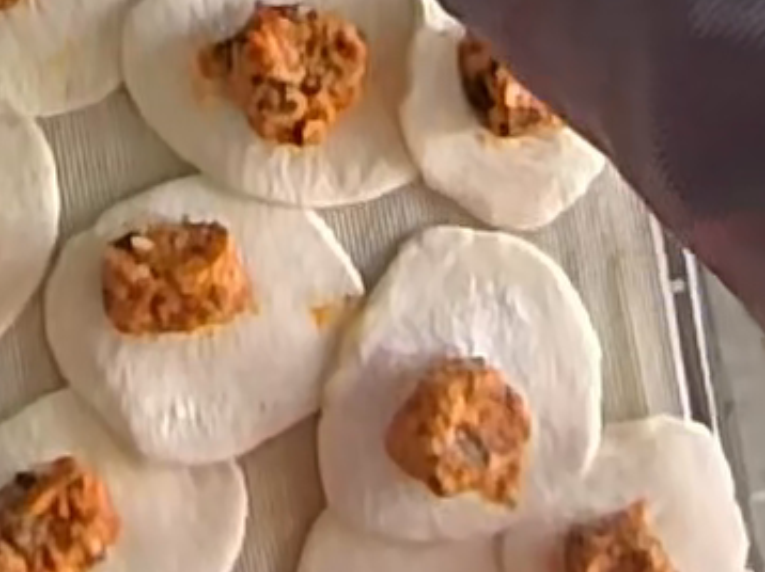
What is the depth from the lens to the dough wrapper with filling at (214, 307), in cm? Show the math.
Edges: (42, 297), (360, 295)
True span across the view ≈ 10.4 cm
Apparent span = √((360 − 42)² + (297 − 295)²) = 318 px
Focal length ≈ 1500 px
Distance from the camera = focal length × true span ÷ apparent span = 1500 × 10.4 ÷ 318 = 49.1 cm
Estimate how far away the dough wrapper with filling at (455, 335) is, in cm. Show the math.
Edges: (447, 225), (447, 542)
True span across the view ≈ 10.6 cm
Apparent span = 542 − 225 = 317 px
Distance from the camera = focal length × true span ÷ apparent span = 1500 × 10.6 ÷ 317 = 50.2 cm
